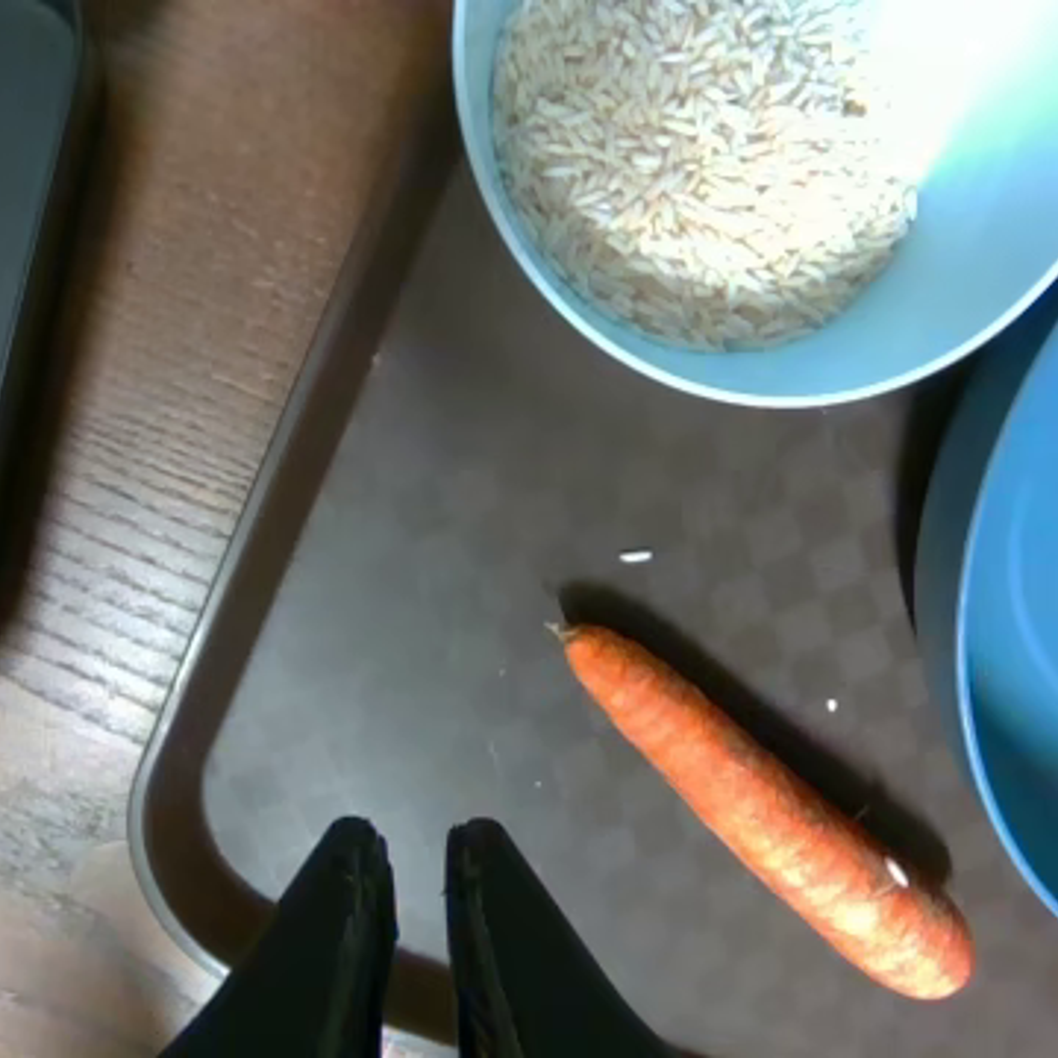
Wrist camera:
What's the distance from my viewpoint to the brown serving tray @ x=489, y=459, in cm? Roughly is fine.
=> About 22 cm from the camera.
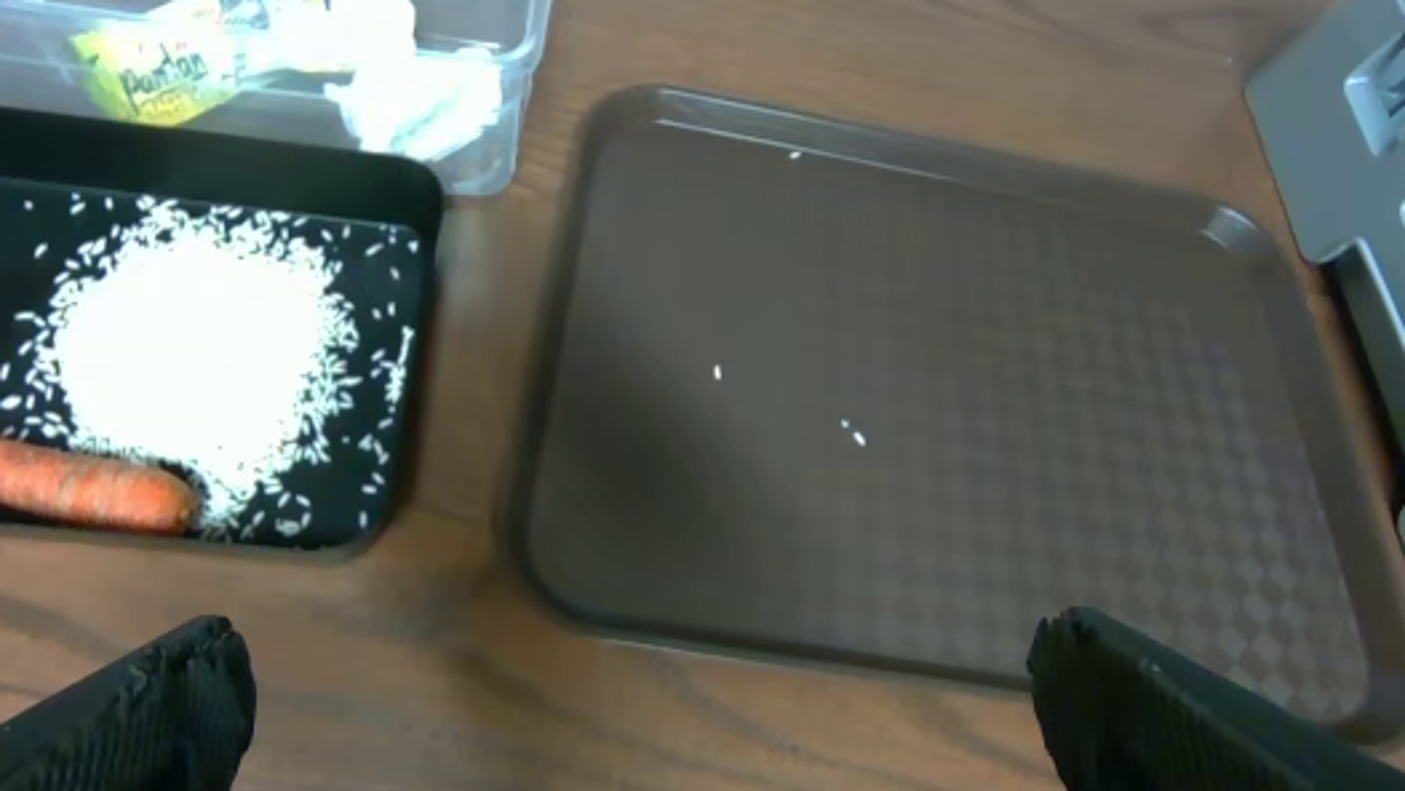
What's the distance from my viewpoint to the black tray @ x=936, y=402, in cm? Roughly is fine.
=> About 42 cm from the camera.
